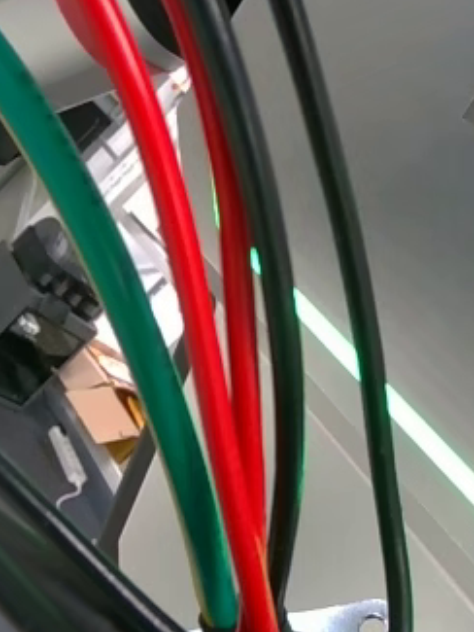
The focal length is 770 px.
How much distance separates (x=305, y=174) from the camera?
16.5 centimetres

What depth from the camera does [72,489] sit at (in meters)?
2.791

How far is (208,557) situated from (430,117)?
0.094 m

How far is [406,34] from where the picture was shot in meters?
0.152

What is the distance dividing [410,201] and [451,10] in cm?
3.7

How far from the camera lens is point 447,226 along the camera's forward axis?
13.5cm

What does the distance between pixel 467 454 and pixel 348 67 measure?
87 millimetres

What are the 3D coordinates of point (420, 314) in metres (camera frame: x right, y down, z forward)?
(0.033, 0.000, 0.135)

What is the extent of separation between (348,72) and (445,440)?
0.082m

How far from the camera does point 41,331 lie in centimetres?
306.9

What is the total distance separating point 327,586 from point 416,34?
0.112 metres

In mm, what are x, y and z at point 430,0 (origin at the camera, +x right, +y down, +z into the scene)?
(38, -61, 148)

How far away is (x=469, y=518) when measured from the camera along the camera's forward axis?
0.388ft

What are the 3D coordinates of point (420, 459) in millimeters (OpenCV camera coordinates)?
(31, 25, 127)

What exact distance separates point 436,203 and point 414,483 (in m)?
0.051

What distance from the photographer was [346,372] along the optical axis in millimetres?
143

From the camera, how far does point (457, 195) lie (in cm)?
13.4

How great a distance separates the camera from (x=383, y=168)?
0.149 m
